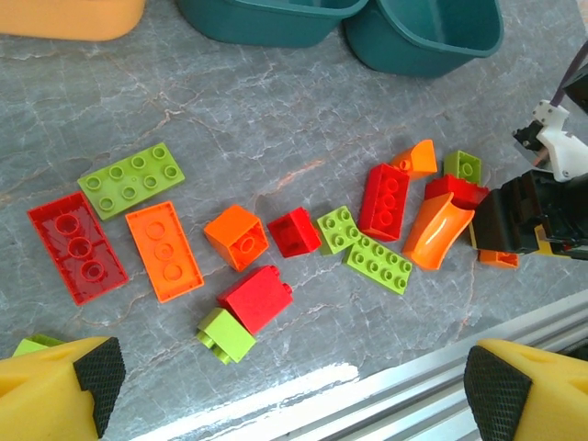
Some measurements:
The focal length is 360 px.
Query: Which is more close to camera, point 367,131 or the red brick at 257,298?
Result: The red brick at 257,298
Query: Calculate the distance from the red brick at 257,298 to the small green brick at 225,334.
Result: 32 millimetres
Query: Work out whether point 514,23 or the small green brick at 225,334 is the more distant one.
Result: Point 514,23
Query: Please determine whether point 314,254 is closer to the camera than point 158,211.
Result: Nope
Query: If I'm looking through this camera, how far away is point 378,33?
Result: 319 millimetres
Query: How much distance separates the camera from point 127,416?
Result: 231 millimetres
Query: What's the spatial distance between point 514,23 and point 127,416?
Result: 631 millimetres
